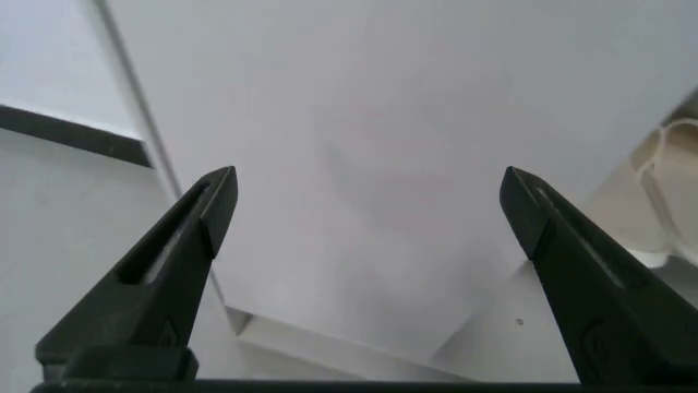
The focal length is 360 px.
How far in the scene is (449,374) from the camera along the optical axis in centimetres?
35.3

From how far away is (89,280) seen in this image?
52.4 cm

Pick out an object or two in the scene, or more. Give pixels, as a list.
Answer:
- cream slipper (671, 186)
- closed door (382, 164)
